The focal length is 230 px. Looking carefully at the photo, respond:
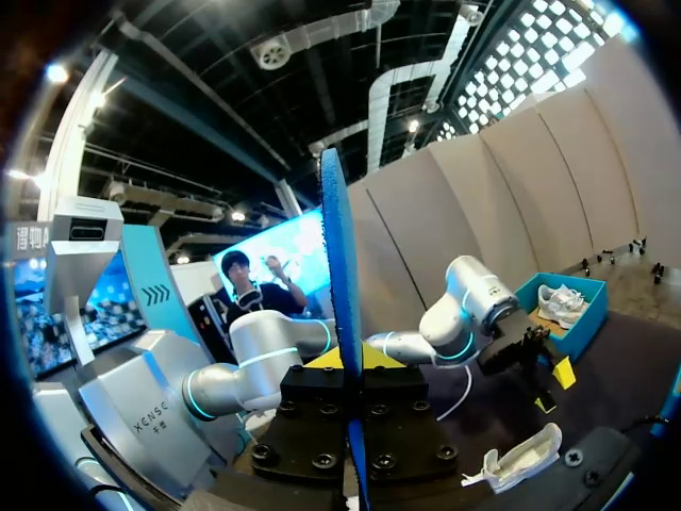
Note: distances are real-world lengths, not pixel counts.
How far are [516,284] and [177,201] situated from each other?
6342 mm

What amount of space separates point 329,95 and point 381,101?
1.16 meters

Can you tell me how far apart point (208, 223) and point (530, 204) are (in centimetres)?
694.7

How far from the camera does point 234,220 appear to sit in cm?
563.1

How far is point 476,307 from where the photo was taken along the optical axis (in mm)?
370

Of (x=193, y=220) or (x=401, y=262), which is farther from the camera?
(x=193, y=220)

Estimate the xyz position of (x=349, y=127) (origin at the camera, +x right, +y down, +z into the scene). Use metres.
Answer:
(-0.145, -3.277, 4.745)

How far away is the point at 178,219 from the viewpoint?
4.50m

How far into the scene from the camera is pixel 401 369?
86 millimetres

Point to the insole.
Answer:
(339, 318)

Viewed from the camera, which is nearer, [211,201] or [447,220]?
[447,220]

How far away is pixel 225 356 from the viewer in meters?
2.18

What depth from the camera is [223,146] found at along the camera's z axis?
3.41 metres

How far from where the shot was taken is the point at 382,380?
3.06 inches

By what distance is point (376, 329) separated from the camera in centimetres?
216.5

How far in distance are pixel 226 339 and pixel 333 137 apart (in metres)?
4.92

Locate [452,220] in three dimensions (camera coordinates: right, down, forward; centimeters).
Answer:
(84.0, -35.7, 178.9)

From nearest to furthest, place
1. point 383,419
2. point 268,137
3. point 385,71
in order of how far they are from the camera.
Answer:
point 383,419 → point 385,71 → point 268,137
